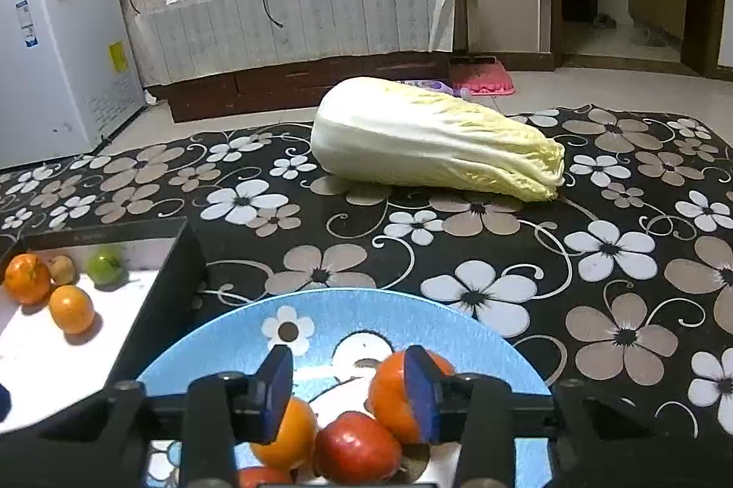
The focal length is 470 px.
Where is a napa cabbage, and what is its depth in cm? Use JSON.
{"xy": [435, 148], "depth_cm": 34.1}
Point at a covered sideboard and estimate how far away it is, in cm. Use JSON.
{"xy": [302, 18], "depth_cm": 156.1}
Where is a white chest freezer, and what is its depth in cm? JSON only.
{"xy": [37, 75], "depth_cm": 150.5}
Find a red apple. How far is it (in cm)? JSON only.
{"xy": [356, 454], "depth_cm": 16.8}
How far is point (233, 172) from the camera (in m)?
0.451
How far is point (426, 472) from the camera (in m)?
0.186
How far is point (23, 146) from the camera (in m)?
1.708
